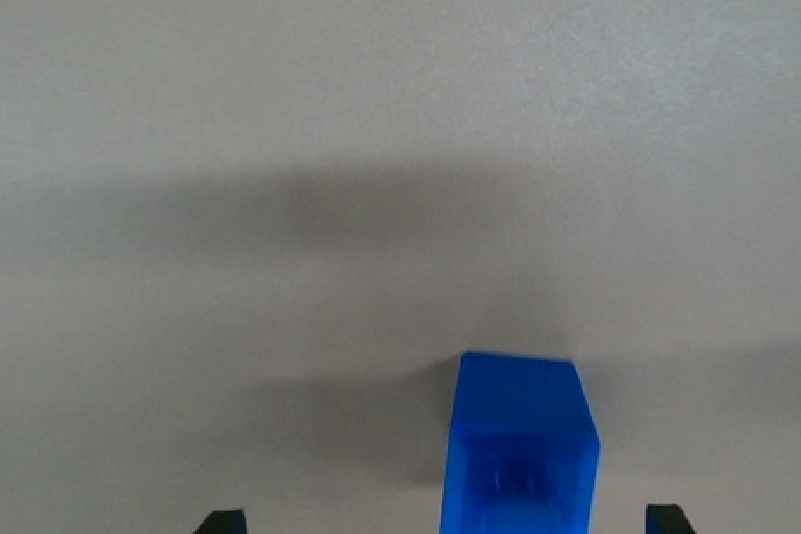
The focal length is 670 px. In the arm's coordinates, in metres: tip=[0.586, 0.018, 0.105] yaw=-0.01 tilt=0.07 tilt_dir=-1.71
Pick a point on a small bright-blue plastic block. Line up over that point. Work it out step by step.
Small bright-blue plastic block: pixel (525, 444)
Where the gripper would land: (464, 421)
Error right in the picture ≈ 0.018 m
Error up in the picture ≈ -0.005 m
Picture right, in the arm's axes = (cos(yaw), sin(yaw)) = (cos(-0.01), sin(-0.01)) = (1.000, -0.010)
Picture up, in the arm's axes = (-sin(yaw), cos(yaw)) = (0.010, 1.000)
Move = error right · picture right + error up · picture up = 0.018 · (1.000, -0.010) + (-0.005) · (0.010, 1.000) = (0.018, -0.005) m
Goal = tip + move = (0.586, 0.018) + (0.018, -0.005) = (0.604, 0.013) m
Length of the move = √(0.018² + (-0.005)²) = 0.019 m
Lined up before moving (within 0.02 m)? 0.019 < 0.02, so yes
